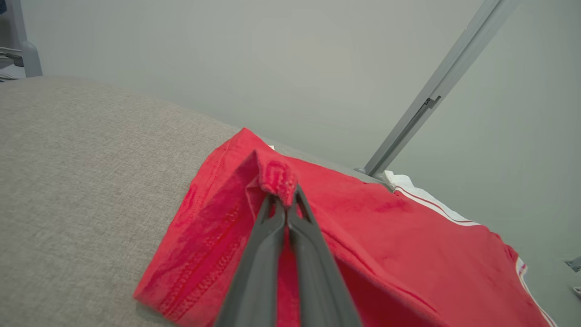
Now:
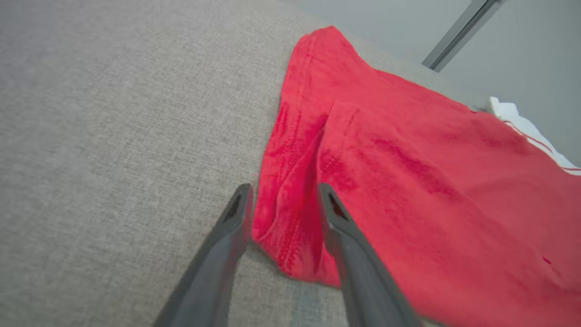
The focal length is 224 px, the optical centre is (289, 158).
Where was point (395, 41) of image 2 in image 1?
[345, 140]
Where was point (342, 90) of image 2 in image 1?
hidden
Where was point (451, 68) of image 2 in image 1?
[401, 162]
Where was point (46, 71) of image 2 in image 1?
out of view
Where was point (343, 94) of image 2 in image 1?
hidden
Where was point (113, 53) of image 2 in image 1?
out of view
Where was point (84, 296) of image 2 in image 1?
out of view
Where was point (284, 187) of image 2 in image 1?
moved
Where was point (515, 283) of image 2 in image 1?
out of view
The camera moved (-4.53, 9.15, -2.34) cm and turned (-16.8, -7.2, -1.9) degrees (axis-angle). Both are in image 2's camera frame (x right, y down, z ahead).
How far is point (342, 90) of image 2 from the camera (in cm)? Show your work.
In image 1: hidden, so can't triangulate
Estimated depth ≈ 18.7 cm
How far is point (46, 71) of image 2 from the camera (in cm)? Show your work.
In image 1: out of view, so can't triangulate
Estimated depth ≈ 12.2 cm
